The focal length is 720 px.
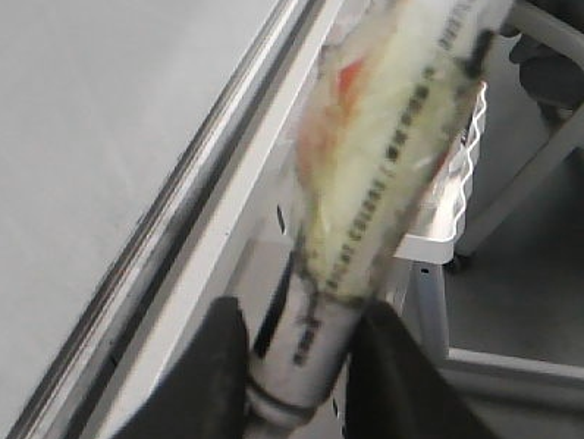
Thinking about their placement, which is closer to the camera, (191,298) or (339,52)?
(339,52)

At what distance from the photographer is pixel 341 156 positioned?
10.2cm

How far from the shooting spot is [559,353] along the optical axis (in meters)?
1.065

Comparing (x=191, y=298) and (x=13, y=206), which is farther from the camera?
(x=191, y=298)

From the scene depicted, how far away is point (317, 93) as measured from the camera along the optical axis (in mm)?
112

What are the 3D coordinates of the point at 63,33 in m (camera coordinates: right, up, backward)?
(-0.069, 0.057, -0.217)

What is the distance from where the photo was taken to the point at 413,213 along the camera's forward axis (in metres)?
0.106

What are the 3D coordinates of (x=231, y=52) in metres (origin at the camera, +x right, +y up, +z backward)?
(-0.028, 0.077, -0.326)

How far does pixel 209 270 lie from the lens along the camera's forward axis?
320mm

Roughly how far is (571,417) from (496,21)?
101.2cm

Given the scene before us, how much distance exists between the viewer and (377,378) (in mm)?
105

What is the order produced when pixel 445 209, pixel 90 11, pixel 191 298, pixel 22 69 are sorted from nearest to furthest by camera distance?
pixel 22 69
pixel 90 11
pixel 191 298
pixel 445 209

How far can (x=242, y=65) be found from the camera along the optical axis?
1.111 feet

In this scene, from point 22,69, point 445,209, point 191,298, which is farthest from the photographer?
point 445,209

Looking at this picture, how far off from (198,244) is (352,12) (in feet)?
0.794

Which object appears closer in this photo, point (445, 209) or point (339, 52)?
point (339, 52)

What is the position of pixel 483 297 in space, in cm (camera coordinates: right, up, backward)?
(30.0, -12.1, -115.1)

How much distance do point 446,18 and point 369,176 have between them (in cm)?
2.4

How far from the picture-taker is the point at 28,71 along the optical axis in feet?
0.673

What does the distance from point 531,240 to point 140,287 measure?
41.26 inches

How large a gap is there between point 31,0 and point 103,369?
4.88 inches

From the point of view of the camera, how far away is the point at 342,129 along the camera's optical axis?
0.335 feet

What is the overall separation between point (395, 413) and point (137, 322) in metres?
0.195
